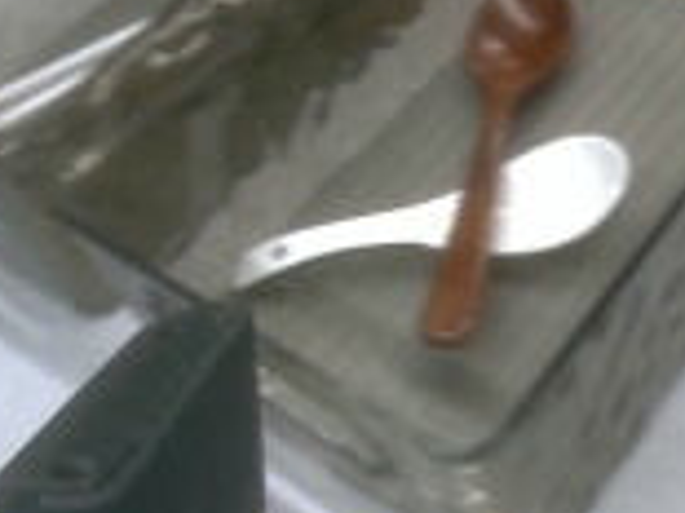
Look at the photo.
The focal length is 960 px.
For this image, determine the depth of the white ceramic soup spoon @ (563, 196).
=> 29.7 centimeters
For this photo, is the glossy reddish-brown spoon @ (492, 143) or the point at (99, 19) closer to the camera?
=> the glossy reddish-brown spoon @ (492, 143)
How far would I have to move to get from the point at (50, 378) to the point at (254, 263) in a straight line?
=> 7.8 centimeters
